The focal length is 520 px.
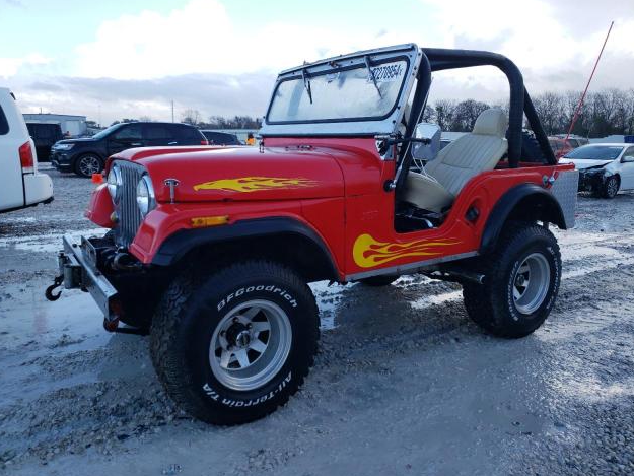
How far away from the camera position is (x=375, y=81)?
3.74 m

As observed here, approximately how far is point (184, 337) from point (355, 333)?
1.89m

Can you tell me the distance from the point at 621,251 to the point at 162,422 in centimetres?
681

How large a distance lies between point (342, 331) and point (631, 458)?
7.11ft

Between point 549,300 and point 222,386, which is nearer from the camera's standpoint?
point 222,386

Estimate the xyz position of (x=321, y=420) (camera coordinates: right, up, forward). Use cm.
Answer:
(2, -106, 300)

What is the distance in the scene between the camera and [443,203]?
4028 millimetres

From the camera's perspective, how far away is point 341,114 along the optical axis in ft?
12.9

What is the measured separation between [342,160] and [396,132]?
46cm

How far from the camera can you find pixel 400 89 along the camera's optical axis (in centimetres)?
356

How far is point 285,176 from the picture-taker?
3.01m

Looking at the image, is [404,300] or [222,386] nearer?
[222,386]

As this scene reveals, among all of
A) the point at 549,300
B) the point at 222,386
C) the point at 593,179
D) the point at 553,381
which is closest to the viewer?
the point at 222,386

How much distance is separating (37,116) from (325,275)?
64893mm

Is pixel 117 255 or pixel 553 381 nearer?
pixel 117 255

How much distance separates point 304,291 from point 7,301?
3256 mm

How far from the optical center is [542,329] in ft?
14.5

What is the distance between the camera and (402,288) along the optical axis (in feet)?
17.7

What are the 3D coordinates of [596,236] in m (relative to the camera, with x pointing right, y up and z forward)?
(4.48, 0.02, 8.26)

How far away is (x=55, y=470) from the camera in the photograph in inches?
99.1

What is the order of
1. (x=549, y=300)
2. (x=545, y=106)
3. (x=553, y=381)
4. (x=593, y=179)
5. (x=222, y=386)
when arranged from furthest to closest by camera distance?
(x=545, y=106) → (x=593, y=179) → (x=549, y=300) → (x=553, y=381) → (x=222, y=386)

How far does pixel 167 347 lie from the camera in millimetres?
2680

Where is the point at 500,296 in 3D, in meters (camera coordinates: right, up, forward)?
(1.43, -0.46, 4.03)
